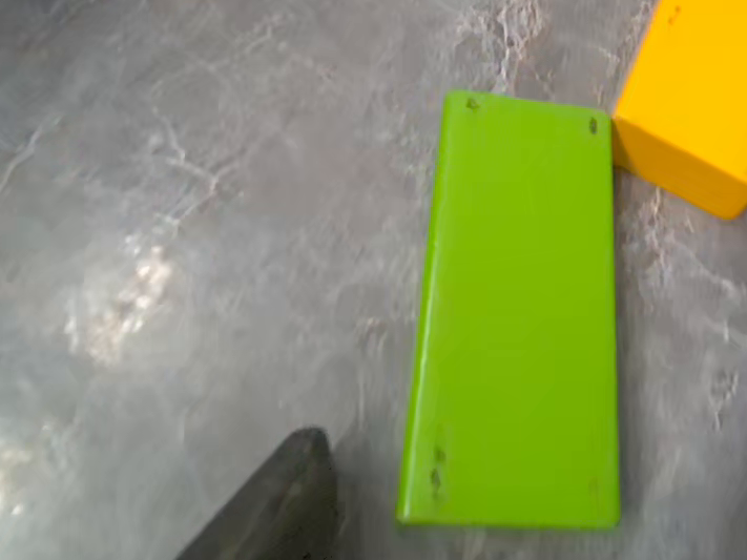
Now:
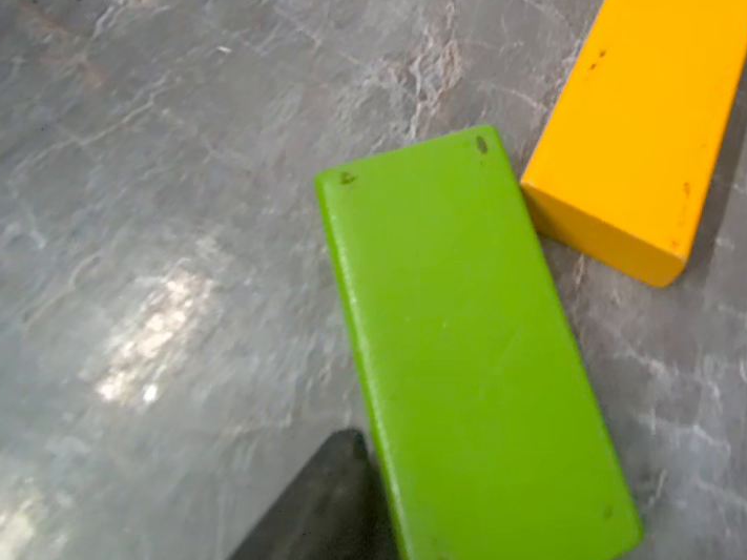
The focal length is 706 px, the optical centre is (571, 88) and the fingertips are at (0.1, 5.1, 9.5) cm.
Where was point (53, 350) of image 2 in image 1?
[201, 246]
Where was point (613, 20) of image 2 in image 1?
out of view
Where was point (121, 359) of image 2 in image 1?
[262, 257]
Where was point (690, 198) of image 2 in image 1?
out of view
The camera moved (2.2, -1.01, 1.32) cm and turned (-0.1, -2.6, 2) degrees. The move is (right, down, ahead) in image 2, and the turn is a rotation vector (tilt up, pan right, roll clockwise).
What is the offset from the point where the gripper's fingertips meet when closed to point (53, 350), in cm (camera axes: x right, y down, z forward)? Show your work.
Same point in image 1: (201, 246)
Lens distortion: small
Without the rotation = (201, 246) rotated by (0.1, 2.6, -2) degrees = (247, 253)
Shift in x = 247 − 53 = 194 px
Pixels from centre = 247 − 571 = -324 px
Depth = (focal length × move right − pixels from centre × move ahead) / shift = (706 × 2.2 − (-324) × 1.32) / 194 = (1553.2 − (-427.68)) / 194 = 1980.88 / 194 = 10.2 cm
Right of the camera ≈ -7.5 cm
Down from the camera ≈ 3.5 cm
From the fingertips = (right, down, depth) − fingertips = (-7.5, 3.5, 10.2) − (0.1, 5.1, 9.5) = (-7.6, -1.6, 0.7) cm
Would the fingertips close on that exact spot? no
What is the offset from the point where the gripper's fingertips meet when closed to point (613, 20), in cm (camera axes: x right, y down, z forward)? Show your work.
Same point in image 1: out of view, so can't triangulate
Depth ≈ 13.3 cm
Right of the camera = (x − centre x) × depth / focal length = (613 − 571) × 13.3 / 706 = 0.8 cm
Down from the camera = (y − centre y) × depth / focal length = (20 − 88) × 13.3 / 706 = -1.3 cm
From the fingertips = (right, down, depth) − fingertips = (0.8, -1.3, 13.3) − (0.1, 5.1, 9.5) = (0.7, -6.4, 3.8) cm
Would the fingertips close on that exact spot? no
